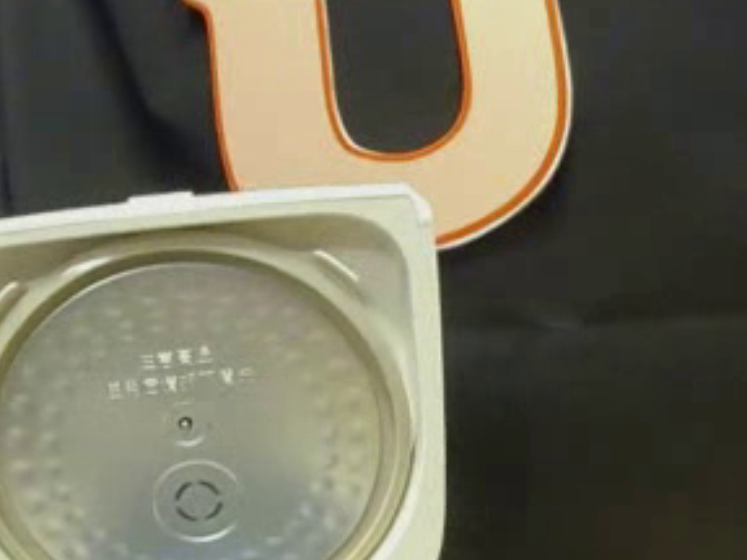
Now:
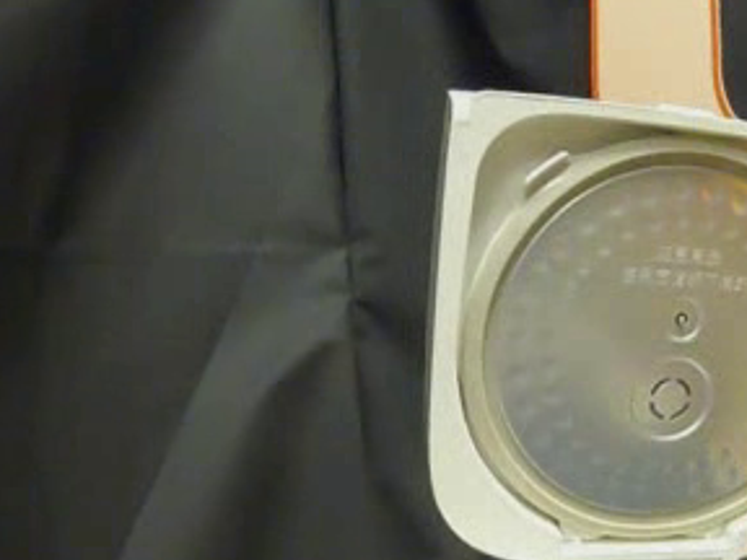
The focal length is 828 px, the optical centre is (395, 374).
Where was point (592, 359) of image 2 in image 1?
[102, 473]
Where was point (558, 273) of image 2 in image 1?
[39, 402]
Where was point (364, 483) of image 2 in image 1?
hidden
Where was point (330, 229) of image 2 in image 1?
hidden
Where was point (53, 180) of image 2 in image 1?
out of view
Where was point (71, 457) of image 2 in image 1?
out of view
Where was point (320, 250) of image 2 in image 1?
hidden
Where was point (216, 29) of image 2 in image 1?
out of view
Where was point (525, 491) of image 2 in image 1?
out of view
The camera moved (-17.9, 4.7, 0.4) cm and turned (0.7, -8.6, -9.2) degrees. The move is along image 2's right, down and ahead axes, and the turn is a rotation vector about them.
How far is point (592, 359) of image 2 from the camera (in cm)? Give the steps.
Same point in image 1: (102, 473)
Lens distortion: too large to triangulate
Estimated depth: about 37.9 cm
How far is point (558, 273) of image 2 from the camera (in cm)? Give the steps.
Same point in image 1: (39, 402)
Lens distortion: too large to triangulate
Estimated depth: about 36.4 cm
